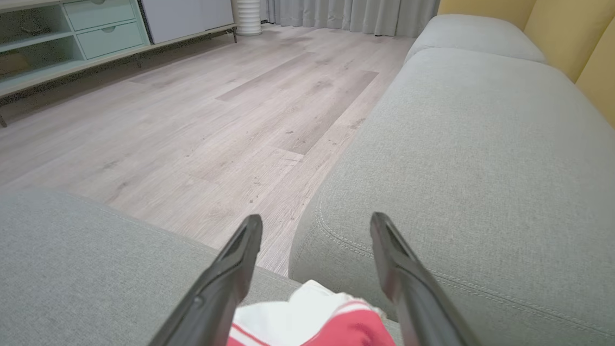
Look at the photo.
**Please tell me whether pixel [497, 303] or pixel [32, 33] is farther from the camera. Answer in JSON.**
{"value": "pixel [32, 33]"}

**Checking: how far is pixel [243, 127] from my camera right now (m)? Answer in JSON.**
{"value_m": 1.30}

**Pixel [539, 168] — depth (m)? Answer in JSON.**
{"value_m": 0.40}

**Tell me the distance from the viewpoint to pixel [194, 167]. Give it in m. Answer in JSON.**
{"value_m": 1.05}

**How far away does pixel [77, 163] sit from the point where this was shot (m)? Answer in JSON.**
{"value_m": 1.07}

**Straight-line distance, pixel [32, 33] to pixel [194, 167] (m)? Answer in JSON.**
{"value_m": 1.40}

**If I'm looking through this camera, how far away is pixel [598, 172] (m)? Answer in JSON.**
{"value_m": 0.41}

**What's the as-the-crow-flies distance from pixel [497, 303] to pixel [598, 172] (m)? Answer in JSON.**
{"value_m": 0.33}

